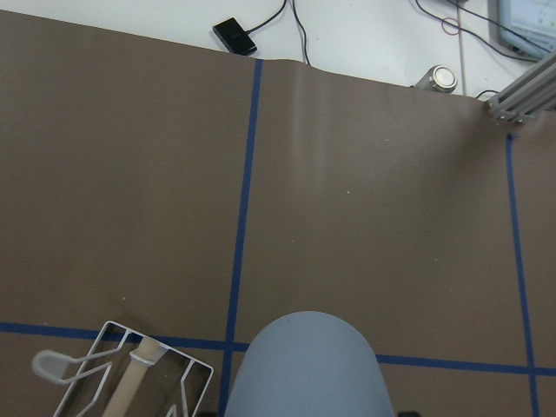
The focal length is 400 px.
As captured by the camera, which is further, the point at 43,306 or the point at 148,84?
the point at 148,84

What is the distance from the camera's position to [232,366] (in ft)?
1.55

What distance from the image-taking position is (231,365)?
1.547 ft

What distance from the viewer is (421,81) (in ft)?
2.40

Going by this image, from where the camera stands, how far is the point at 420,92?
2.038 feet

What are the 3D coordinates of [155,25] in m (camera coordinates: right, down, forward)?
(-0.209, -0.316, 0.689)

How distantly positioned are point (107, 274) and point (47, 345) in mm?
96

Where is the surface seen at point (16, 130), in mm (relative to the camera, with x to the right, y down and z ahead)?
(-324, -99, 499)

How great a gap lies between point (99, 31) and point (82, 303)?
365 mm

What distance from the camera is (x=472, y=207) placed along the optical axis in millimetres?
584

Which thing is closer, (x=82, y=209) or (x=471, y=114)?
(x=82, y=209)

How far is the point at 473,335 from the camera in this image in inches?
20.94

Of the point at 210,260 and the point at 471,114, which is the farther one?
the point at 471,114

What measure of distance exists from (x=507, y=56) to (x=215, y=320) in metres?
0.78

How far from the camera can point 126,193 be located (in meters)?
0.50

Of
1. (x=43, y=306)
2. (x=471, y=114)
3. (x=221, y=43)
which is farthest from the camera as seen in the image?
(x=221, y=43)

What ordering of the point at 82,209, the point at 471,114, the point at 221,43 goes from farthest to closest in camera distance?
the point at 221,43 → the point at 471,114 → the point at 82,209

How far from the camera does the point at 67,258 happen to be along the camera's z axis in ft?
1.54

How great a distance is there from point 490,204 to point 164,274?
1.532 feet

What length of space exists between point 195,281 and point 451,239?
1.161 feet

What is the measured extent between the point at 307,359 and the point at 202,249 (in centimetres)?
36.5

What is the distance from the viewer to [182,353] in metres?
0.46

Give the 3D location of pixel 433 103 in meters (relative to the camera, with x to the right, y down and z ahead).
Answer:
(0.239, -0.164, 0.620)
